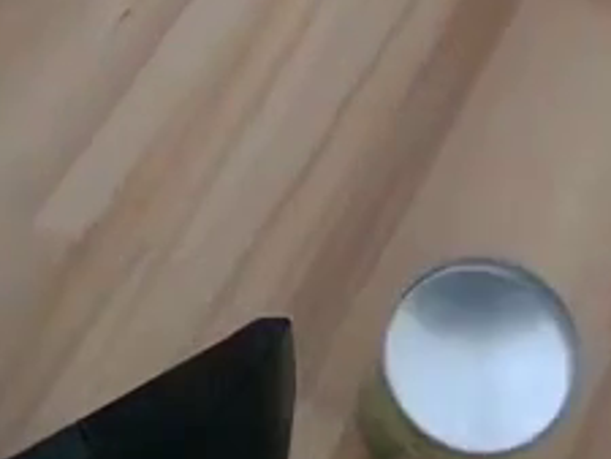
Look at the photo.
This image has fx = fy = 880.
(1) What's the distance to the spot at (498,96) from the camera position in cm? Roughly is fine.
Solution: 44
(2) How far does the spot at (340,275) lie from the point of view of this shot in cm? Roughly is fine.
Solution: 40
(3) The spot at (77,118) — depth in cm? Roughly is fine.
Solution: 43
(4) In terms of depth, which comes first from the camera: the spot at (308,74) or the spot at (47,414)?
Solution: spot at (47,414)
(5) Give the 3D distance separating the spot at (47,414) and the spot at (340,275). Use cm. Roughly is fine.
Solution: 13
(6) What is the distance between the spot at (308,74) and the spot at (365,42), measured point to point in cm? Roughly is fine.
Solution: 4
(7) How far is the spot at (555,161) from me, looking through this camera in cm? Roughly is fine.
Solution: 42
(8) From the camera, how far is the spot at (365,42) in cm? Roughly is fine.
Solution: 45
